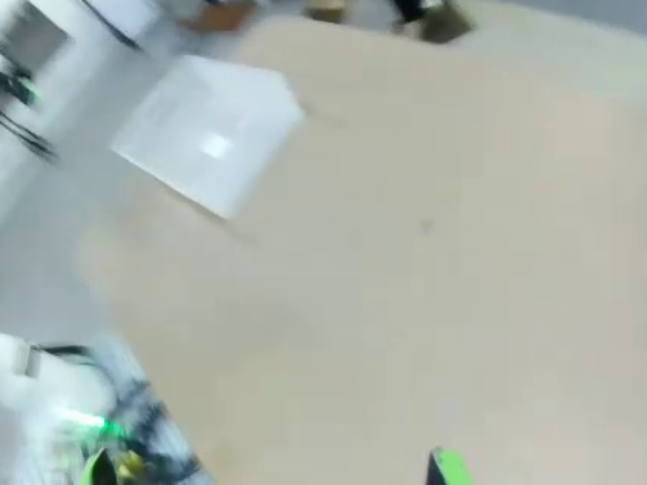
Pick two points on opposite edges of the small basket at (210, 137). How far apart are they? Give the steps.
True size: about 23.0 cm
Opposite edges: (167, 185), (251, 67)
Size in the image = sqrt((251 - 167)^2 + (185 - 67)^2) = 145 px
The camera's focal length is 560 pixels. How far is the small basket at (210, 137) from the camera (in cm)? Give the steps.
Distance from the camera = focal length * true size / size in the image = 560 * 23.0 / 145 = 88.8 cm
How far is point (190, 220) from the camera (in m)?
0.820
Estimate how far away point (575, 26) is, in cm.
156.8
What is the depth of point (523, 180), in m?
0.519
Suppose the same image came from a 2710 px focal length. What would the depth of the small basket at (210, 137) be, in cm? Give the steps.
Distance from the camera = focal length * true size / size in the image = 2710 * 23.0 / 145 = 429.9 cm
